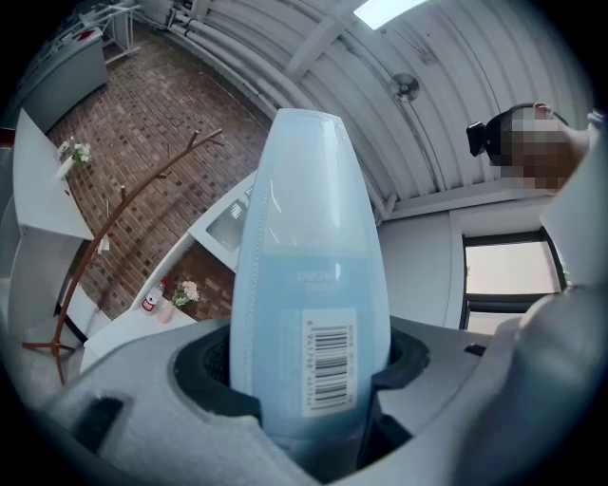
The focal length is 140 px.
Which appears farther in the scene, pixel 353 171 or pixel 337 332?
pixel 353 171

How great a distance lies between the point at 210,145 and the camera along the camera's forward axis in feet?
2.911

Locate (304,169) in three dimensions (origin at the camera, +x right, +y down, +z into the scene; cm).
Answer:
(0.0, -5.3, 9.8)

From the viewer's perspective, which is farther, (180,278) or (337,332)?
(180,278)

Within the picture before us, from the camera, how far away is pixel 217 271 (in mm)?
883

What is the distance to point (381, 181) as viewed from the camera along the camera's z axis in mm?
1487

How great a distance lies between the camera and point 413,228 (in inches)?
51.38

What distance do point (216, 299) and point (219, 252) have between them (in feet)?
1.504

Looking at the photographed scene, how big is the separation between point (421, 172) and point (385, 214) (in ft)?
1.971

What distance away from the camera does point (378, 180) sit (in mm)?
1496

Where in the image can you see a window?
(507,271)

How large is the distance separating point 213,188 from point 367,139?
4.912ft

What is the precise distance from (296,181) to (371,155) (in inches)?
66.19

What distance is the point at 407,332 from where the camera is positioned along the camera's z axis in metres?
0.062

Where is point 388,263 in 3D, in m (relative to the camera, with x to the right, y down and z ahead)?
(0.824, 0.215, 1.285)

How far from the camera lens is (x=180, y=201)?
0.776 m

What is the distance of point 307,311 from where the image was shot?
0.218 ft

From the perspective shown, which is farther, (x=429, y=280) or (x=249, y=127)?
(x=249, y=127)
